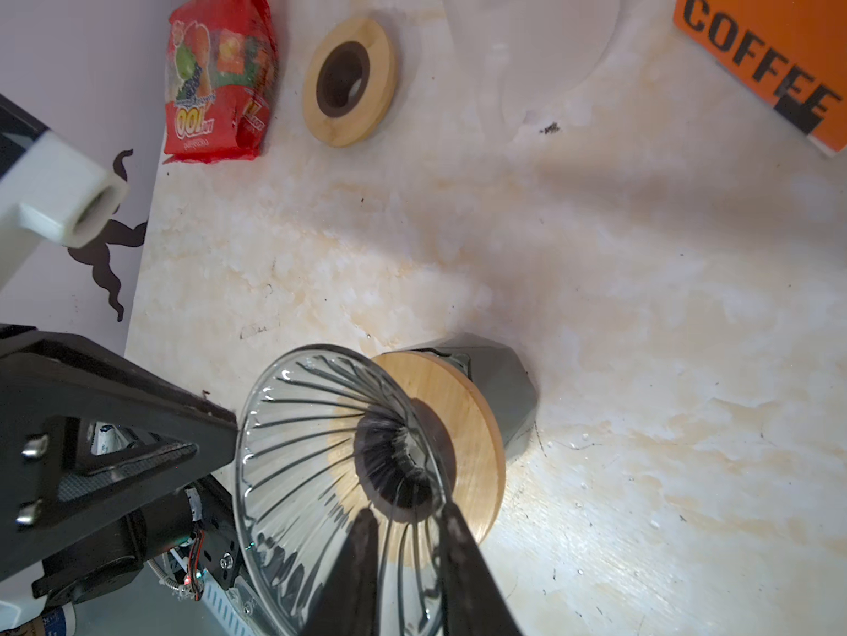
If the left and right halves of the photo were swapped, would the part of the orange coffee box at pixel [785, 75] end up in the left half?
yes
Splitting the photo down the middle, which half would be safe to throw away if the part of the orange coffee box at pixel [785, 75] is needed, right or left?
left
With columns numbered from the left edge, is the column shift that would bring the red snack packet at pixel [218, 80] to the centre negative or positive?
positive
